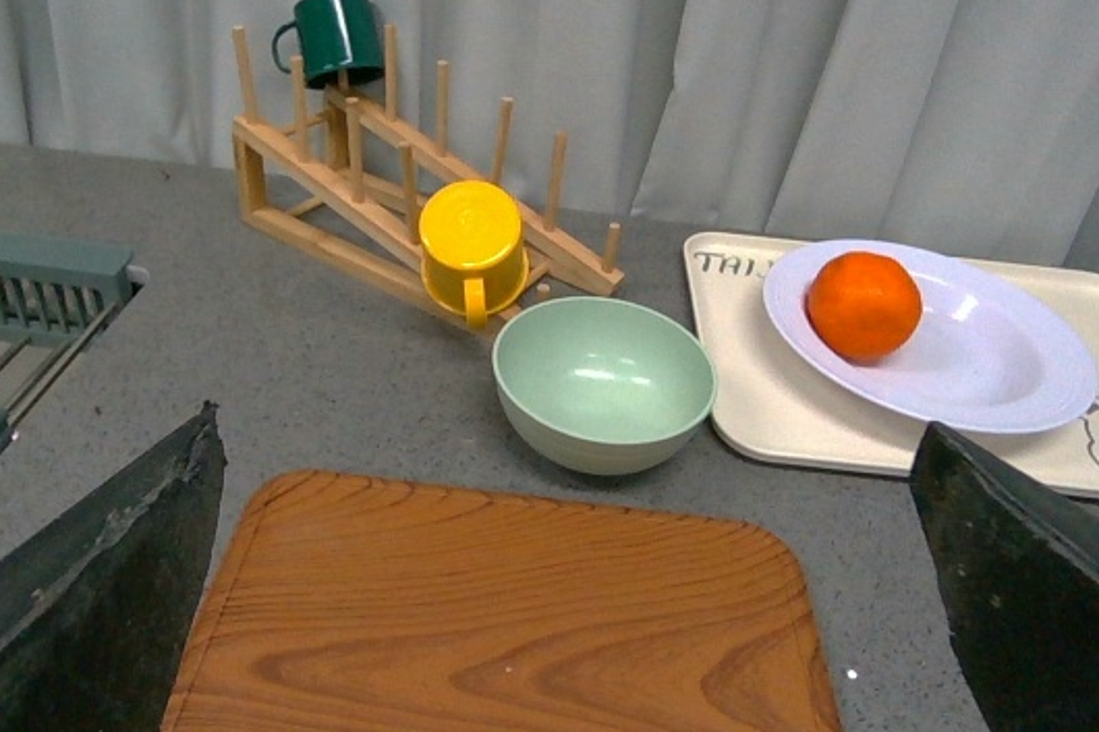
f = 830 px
- width (the orange) (mm): 74
- distance between the plate at (990, 363) and the orange at (865, 303) (mm): 141
